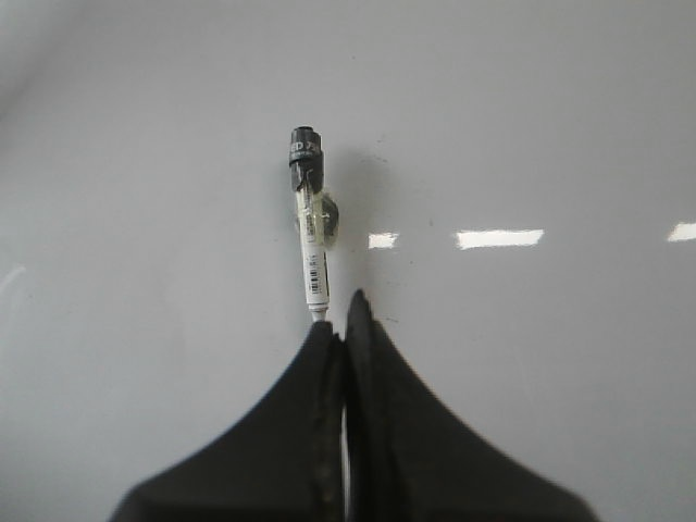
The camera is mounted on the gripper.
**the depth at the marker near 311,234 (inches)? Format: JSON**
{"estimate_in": 12.8}

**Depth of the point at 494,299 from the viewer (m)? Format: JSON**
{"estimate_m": 0.352}

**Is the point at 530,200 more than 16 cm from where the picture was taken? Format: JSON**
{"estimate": true}

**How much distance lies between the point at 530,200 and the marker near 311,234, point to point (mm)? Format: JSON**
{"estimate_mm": 151}

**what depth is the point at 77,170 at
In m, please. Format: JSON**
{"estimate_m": 0.363}

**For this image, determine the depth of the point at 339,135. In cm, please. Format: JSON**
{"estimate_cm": 36.6}

